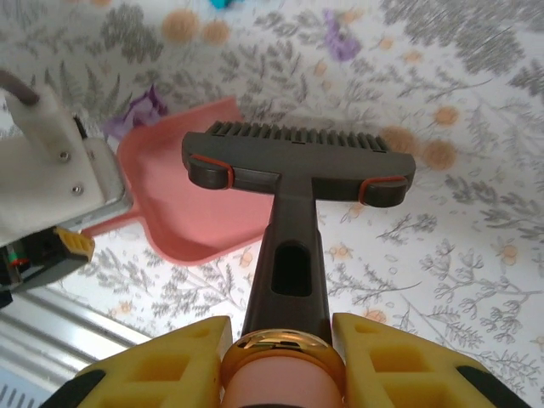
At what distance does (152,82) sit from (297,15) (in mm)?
169

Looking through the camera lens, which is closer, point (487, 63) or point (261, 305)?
point (261, 305)

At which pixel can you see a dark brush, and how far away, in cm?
[297, 156], 19.5 cm

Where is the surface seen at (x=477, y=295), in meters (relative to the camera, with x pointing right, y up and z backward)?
(0.178, -0.081, -0.289)

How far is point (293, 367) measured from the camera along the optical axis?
2.77 inches

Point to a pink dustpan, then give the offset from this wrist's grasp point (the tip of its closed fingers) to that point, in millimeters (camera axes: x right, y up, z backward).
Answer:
(191,200), offset (-80, 39, -223)

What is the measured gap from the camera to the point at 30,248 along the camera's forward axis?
0.621 feet

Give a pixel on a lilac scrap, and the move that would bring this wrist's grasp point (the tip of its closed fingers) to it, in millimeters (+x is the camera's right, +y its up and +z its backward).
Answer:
(137, 115), offset (-144, 128, -250)

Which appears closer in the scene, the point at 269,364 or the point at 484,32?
the point at 269,364

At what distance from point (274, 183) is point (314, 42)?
22.2cm

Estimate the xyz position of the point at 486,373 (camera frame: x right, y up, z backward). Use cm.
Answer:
(3.9, -3.2, -6.1)

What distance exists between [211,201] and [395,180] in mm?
183

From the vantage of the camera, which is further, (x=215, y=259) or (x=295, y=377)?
(x=215, y=259)

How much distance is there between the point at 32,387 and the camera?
0.330 metres

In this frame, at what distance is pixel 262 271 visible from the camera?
105 mm

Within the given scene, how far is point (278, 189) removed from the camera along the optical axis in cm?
16.2

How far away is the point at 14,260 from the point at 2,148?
61mm

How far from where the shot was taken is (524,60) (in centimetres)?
30.8

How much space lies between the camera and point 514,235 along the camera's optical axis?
11.46 inches

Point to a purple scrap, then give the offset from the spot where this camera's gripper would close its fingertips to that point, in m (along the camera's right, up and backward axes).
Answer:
[340, 38], offset (0.065, 0.202, -0.240)

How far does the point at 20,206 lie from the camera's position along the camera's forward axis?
16.0cm
